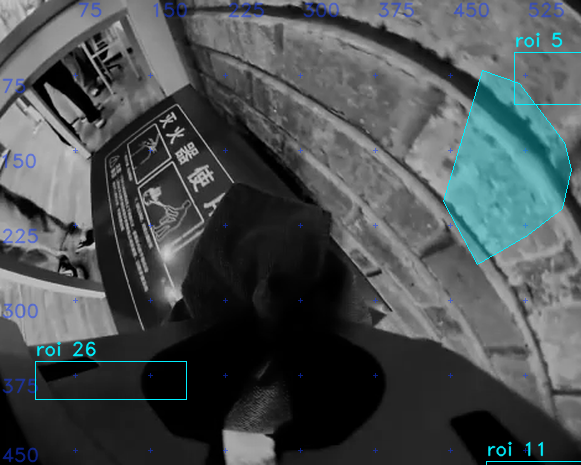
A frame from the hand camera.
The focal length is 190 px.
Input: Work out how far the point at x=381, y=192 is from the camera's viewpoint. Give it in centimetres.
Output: 13.7
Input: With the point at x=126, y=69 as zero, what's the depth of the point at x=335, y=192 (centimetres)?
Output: -127.7
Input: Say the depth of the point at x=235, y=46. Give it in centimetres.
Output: 14.1
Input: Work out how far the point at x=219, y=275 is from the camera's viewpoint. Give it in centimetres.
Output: 10.9
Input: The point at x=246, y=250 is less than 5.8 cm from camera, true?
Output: No
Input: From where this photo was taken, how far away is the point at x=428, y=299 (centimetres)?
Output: 16.0
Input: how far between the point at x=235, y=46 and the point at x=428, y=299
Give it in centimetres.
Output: 32.7
